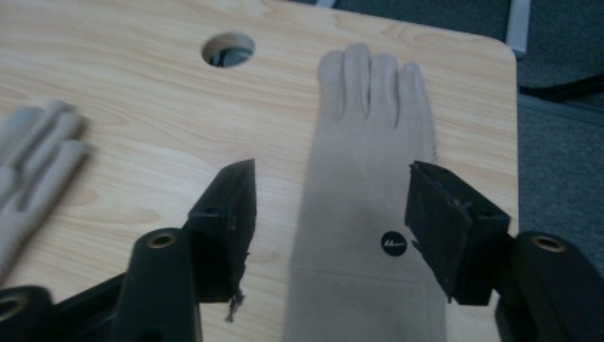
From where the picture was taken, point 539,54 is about 1110 millimetres away.
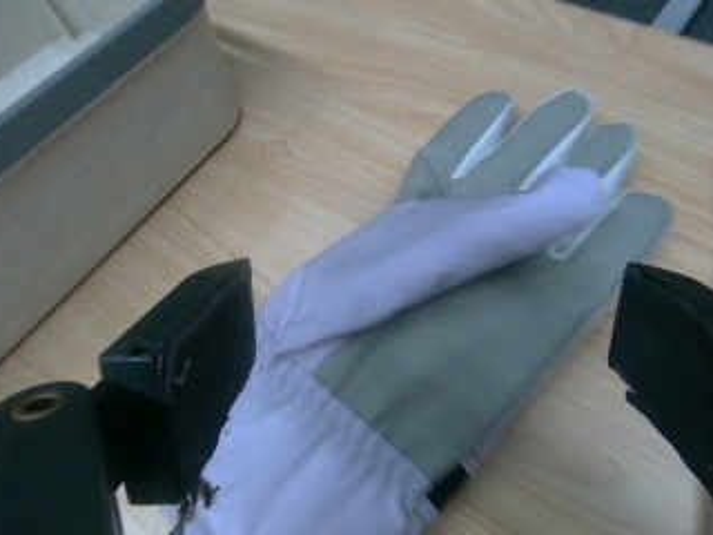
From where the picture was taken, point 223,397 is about 82 millimetres away.
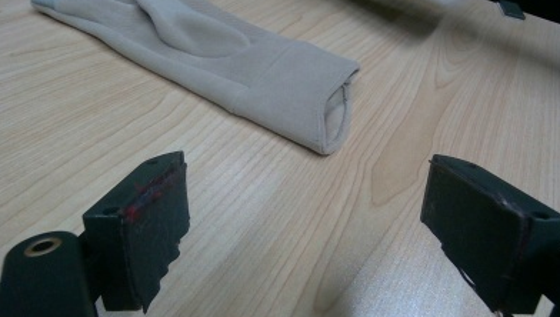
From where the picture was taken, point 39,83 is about 174 millimetres away.
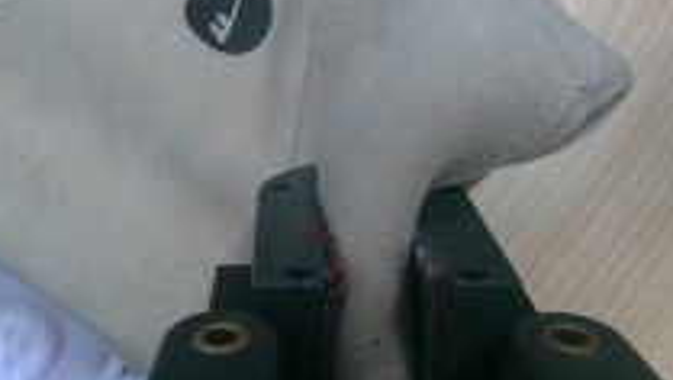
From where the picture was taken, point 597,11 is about 274 millimetres away.
